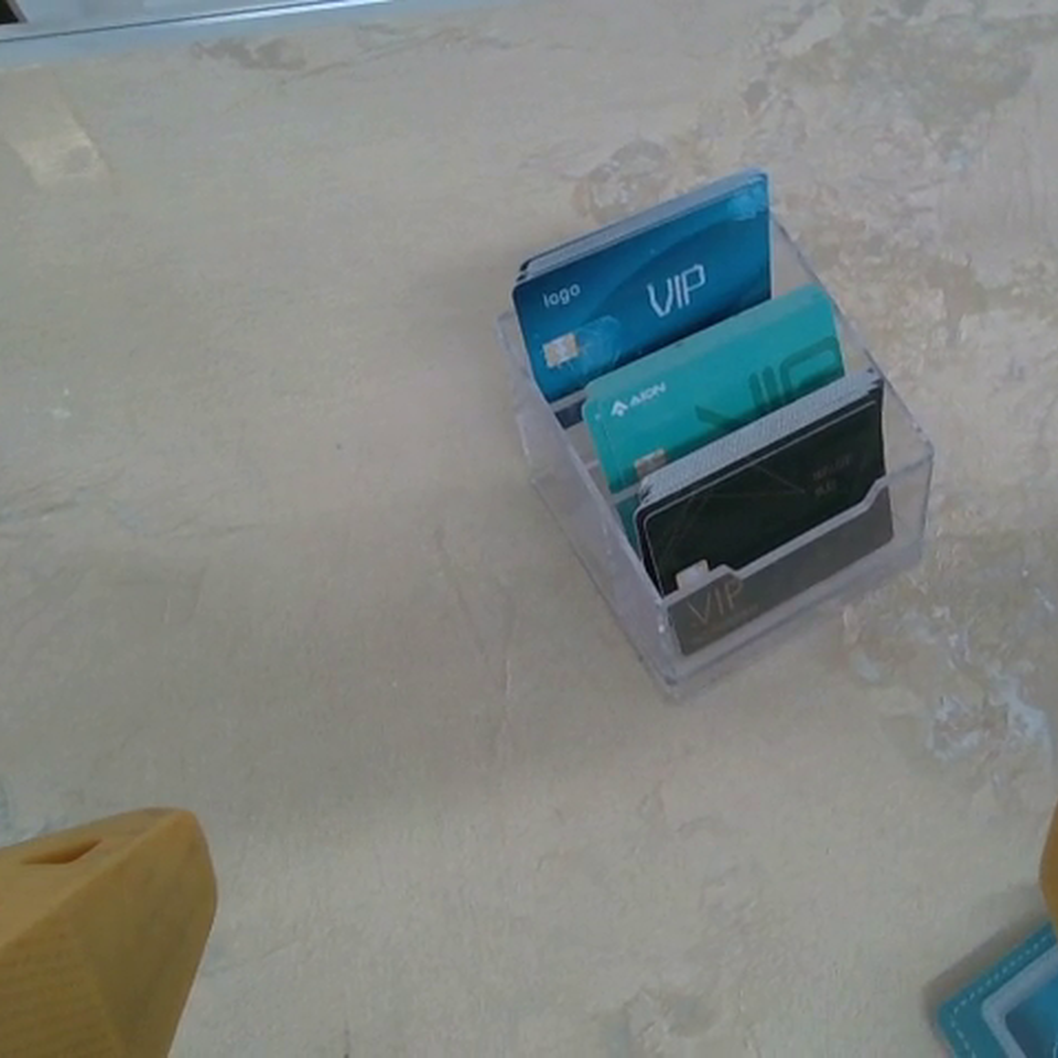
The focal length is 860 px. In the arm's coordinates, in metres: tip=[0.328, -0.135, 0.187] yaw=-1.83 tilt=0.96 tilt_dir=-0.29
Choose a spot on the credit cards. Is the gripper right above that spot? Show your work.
Credit cards: pixel (664, 298)
Going straight down, the gripper lands at: (586, 934)
Gap right in the picture ≈ 0.019 m
Gap up in the picture ≈ 0.179 m
Picture right, in the arm's axes = (cos(yaw), sin(yaw)) = (cos(-1.83), sin(-1.83)) = (-0.256, -0.967)
Picture up, in the arm's axes = (-sin(yaw), cos(yaw)) = (0.967, -0.256)
Move = gap right * picture right + gap up * picture up = 0.019 * (-0.256, -0.967) + 0.179 * (0.967, -0.256) = (0.168, -0.064) m
Goal = tip + move = (0.328, -0.135) + (0.168, -0.064) = (0.496, -0.199) m
Length of the move = sqrt(0.168^2 + (-0.064)^2) = 0.180 m
Lined up (within 0.02 m)? 0.180 >= 0.02, so no
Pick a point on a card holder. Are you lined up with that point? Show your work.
Card holder: pixel (1010, 997)
Going straight down, the gripper lands at: (586, 934)
Gap right in the picture ≈ 0.119 m
Gap up in the picture ≈ -0.016 m
Picture right, in the arm's axes = (cos(yaw), sin(yaw)) = (cos(-1.83), sin(-1.83)) = (-0.256, -0.967)
Picture up, in the arm's axes = (-sin(yaw), cos(yaw)) = (0.967, -0.256)
Move = gap right * picture right + gap up * picture up = 0.119 * (-0.256, -0.967) + (-0.016) * (0.967, -0.256) = (-0.046, -0.111) m
Goal = tip + move = (0.328, -0.135) + (-0.046, -0.111) = (0.282, -0.246) m
Length of the move = sqrt((-0.046)^2 + (-0.111)^2) = 0.120 m
Lined up (within 0.02 m)? 0.120 >= 0.02, so no
